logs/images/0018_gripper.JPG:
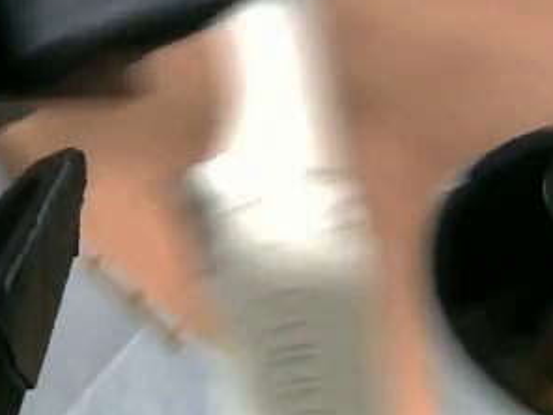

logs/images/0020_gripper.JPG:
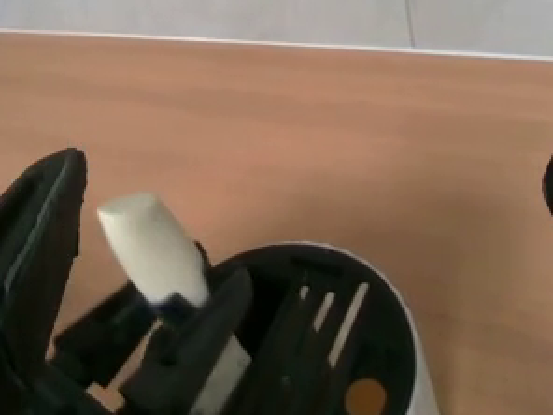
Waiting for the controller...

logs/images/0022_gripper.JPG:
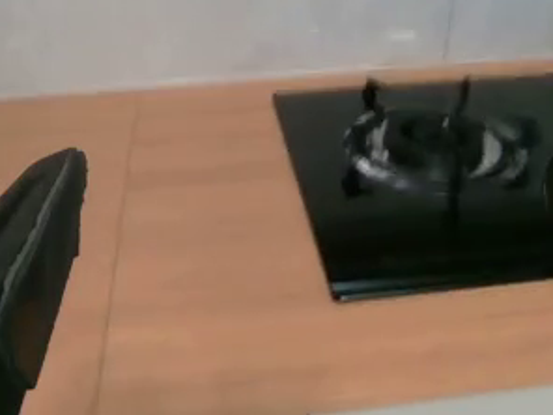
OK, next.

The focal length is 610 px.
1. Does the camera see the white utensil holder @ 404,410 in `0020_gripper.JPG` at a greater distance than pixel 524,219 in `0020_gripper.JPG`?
no
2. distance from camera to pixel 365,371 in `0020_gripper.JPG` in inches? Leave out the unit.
11.1
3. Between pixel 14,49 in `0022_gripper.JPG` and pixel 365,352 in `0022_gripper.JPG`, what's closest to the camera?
pixel 365,352 in `0022_gripper.JPG`
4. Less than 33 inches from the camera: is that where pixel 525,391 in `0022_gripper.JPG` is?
yes
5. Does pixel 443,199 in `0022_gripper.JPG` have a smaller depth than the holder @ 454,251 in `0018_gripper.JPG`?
no
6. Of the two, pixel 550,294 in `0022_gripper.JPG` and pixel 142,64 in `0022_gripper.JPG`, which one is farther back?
pixel 142,64 in `0022_gripper.JPG`
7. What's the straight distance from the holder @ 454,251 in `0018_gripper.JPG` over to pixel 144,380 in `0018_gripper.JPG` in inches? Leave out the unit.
50.7
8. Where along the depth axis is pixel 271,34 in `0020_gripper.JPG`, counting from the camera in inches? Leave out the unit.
31.2
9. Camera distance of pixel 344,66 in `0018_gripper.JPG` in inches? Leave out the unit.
24.8
